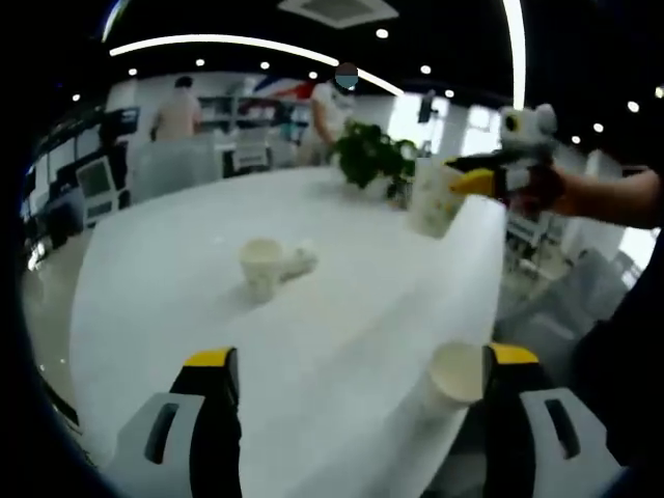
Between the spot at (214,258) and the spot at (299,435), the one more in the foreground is the spot at (299,435).
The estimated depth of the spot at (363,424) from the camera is 19.9 centimetres.
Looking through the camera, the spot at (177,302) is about 28.7 centimetres away.
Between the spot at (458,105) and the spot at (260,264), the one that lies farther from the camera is the spot at (458,105).
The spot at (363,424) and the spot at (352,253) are 37.2 centimetres apart.
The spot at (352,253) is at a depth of 51.3 centimetres.
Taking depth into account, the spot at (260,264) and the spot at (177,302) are 18.5 centimetres apart.
